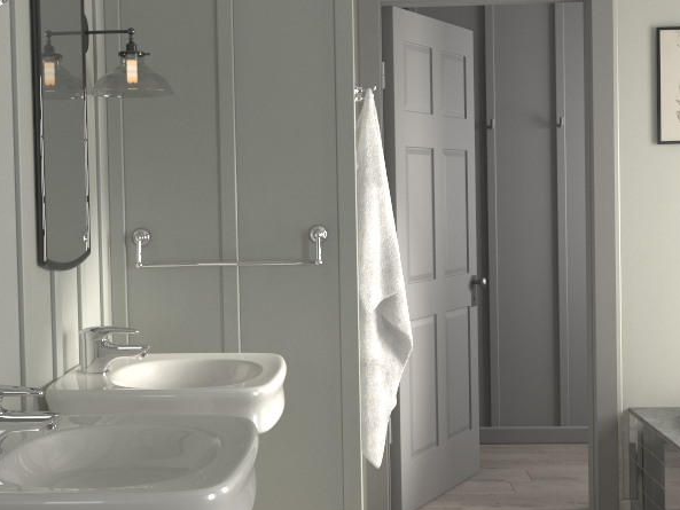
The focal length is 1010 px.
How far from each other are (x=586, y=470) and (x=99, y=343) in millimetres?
3075

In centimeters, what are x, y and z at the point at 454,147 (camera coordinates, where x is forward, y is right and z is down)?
(463, 52, -49)

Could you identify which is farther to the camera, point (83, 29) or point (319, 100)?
point (319, 100)

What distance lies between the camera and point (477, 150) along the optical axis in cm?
539

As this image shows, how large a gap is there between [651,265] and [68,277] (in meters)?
2.45

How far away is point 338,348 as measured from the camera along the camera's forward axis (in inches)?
123

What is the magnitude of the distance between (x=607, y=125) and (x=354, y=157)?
1.43 m

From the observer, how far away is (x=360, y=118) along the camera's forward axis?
10.7 ft

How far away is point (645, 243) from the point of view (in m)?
4.10

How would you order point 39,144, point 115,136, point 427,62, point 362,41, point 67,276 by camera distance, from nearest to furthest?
point 39,144 → point 67,276 → point 115,136 → point 362,41 → point 427,62

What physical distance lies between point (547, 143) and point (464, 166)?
83 centimetres

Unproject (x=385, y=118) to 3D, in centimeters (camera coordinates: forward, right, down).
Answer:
(414, 19, -56)

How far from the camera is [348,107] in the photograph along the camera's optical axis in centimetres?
306

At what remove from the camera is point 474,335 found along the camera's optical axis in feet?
15.9

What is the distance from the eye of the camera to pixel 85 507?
150 cm

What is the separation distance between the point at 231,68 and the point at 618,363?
206 centimetres

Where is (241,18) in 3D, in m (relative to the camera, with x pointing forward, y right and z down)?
(3.06, -0.30, -0.72)

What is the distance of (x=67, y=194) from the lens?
2.56 metres

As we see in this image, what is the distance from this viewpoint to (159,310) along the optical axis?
3110 mm

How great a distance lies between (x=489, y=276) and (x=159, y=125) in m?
2.74

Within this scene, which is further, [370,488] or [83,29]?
[370,488]

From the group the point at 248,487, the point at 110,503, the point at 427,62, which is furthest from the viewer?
the point at 427,62

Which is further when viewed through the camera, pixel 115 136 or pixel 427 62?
pixel 427 62
